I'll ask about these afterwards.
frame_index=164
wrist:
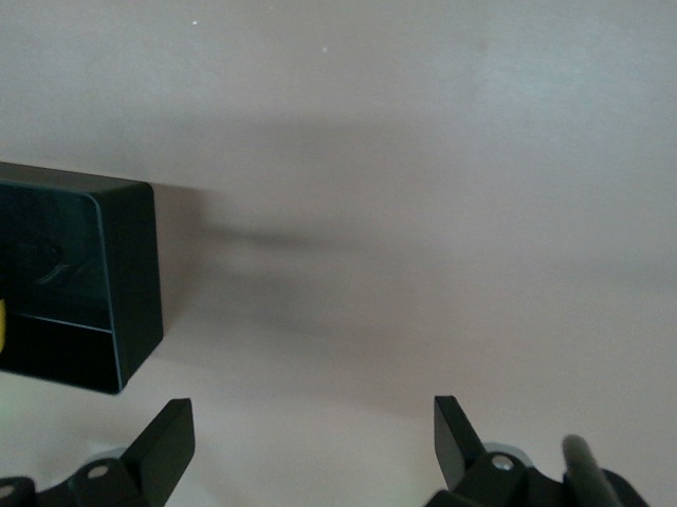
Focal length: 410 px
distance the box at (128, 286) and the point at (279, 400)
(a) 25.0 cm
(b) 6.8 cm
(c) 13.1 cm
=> a
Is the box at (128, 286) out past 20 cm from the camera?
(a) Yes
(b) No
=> a
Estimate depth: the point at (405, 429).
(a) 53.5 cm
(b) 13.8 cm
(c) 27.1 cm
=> a
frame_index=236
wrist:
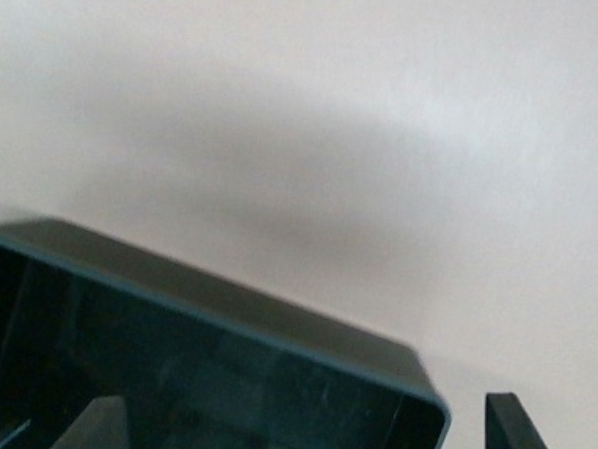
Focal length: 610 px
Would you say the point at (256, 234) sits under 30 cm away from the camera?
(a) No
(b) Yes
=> a
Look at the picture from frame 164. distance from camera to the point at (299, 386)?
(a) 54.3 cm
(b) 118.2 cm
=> a
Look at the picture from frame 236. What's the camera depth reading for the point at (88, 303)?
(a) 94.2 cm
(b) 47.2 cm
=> b
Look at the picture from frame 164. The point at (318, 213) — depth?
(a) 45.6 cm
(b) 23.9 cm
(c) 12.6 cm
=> a
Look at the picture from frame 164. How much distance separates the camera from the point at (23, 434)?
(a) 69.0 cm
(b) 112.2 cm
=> a
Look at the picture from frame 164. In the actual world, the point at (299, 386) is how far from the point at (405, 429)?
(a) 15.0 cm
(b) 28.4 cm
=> a
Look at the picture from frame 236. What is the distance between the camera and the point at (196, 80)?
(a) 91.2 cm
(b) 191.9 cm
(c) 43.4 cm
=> c
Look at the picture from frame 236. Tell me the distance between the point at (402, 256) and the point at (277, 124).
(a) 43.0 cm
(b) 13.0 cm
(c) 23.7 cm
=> b
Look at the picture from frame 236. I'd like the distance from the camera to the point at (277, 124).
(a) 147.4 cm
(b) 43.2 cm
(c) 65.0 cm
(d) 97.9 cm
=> b
